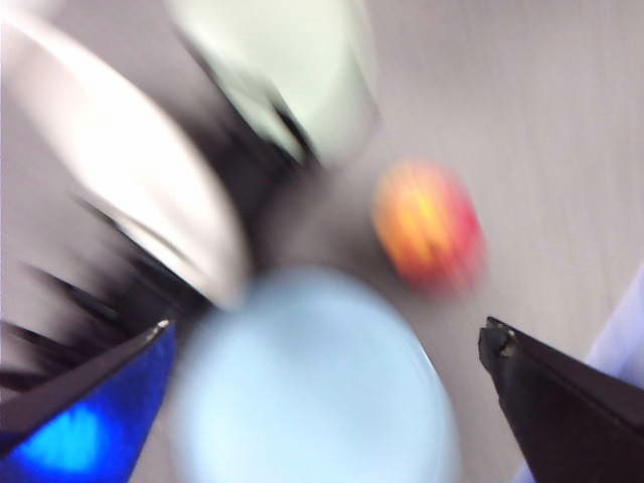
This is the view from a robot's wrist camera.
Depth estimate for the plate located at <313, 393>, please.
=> 14.0 in
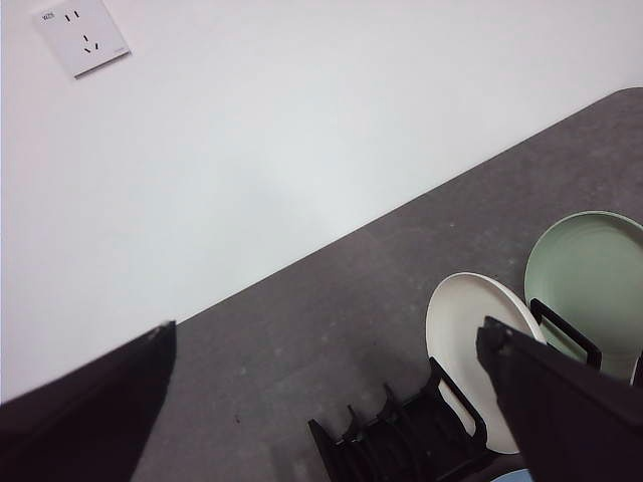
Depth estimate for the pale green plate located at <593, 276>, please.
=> 22.6 in
